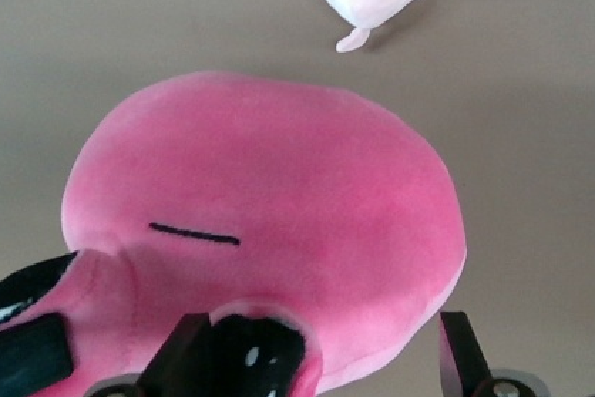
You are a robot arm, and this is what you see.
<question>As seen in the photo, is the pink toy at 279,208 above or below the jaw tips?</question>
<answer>Above.</answer>
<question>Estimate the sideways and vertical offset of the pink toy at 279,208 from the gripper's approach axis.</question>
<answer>Left: 0.8in and up: 1.0in.</answer>
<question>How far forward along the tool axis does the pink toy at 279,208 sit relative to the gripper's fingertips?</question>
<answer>2.2in.</answer>
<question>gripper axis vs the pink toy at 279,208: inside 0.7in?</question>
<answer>No.</answer>
